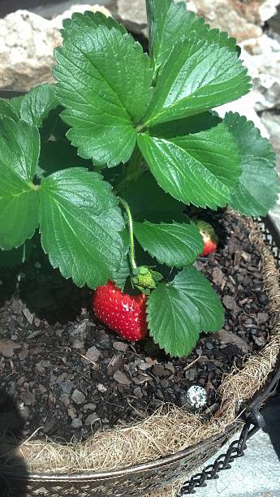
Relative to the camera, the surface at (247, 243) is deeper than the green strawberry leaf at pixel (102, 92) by 158 mm.
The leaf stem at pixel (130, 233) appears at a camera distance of 443 mm.
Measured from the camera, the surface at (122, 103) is 428 mm away.
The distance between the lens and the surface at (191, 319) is 475 mm.
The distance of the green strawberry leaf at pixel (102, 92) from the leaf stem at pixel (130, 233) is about 68 mm.
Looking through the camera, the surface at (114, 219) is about 429 mm away.
